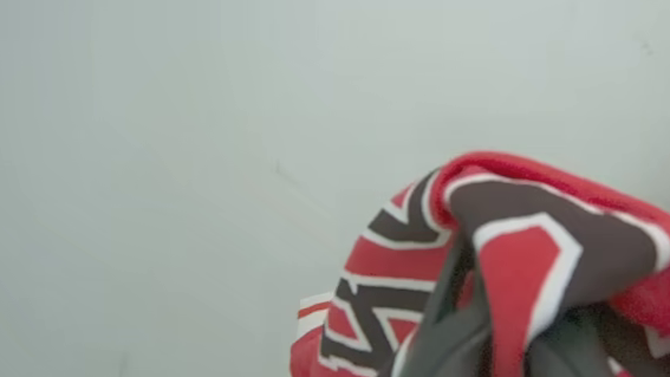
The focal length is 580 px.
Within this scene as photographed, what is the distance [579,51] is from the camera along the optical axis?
0.610m

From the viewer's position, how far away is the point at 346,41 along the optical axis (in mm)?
564

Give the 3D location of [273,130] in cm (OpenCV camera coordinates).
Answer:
(-5.6, -5.7, 59.5)

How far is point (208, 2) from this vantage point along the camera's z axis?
1.735 ft

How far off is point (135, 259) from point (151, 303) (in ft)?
0.189

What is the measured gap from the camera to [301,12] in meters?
0.544

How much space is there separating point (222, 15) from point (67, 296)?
31.9cm

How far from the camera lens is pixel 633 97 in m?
0.654

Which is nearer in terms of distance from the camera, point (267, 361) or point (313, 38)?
point (313, 38)

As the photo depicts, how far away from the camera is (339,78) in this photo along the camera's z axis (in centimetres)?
58.0

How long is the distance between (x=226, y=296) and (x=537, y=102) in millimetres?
408

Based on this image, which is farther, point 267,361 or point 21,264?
point 267,361

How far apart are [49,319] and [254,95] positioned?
12.09 inches

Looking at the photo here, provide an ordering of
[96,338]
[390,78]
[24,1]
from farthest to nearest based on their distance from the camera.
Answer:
[96,338], [390,78], [24,1]

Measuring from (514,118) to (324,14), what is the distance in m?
0.241

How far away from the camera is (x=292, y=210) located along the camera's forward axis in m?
0.644

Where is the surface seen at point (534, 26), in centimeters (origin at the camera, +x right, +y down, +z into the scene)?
(21.0, -17.4, 58.6)

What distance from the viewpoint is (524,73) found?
0.611 m

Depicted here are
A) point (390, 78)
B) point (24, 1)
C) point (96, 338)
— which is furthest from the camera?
point (96, 338)

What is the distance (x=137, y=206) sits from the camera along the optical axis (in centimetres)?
60.9

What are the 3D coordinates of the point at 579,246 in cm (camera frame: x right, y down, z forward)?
(3.6, 0.9, 8.1)

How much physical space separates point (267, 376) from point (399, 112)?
0.371 m
